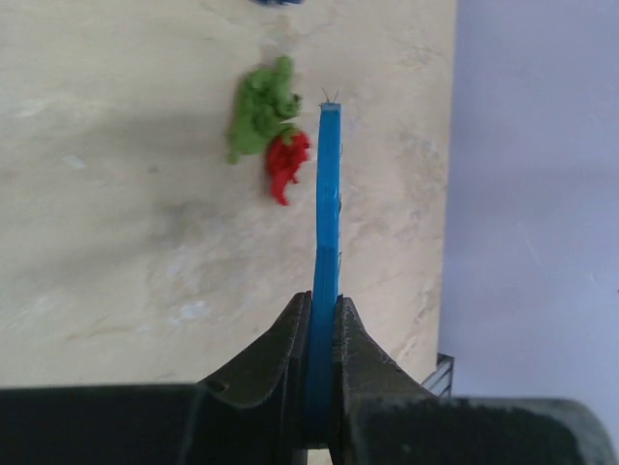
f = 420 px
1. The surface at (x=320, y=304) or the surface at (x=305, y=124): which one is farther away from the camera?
The surface at (x=305, y=124).
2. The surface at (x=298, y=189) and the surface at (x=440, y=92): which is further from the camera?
The surface at (x=440, y=92).
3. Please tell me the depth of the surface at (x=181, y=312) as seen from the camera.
~0.268 metres.
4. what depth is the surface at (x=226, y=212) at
~0.281 metres.
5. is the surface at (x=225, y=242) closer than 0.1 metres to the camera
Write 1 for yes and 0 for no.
0
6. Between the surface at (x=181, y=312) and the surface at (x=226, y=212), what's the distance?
~0.070 metres.
